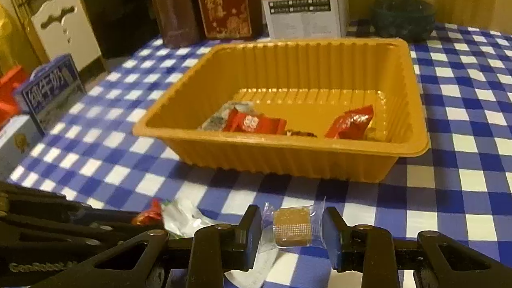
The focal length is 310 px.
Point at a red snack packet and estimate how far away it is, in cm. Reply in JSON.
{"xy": [352, 124], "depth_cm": 27.4}
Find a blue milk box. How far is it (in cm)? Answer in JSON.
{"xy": [53, 87], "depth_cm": 72.6}
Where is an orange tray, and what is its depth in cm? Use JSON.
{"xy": [307, 82], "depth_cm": 41.1}
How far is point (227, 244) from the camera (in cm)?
9.4
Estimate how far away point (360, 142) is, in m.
0.224
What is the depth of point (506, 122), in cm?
31.6
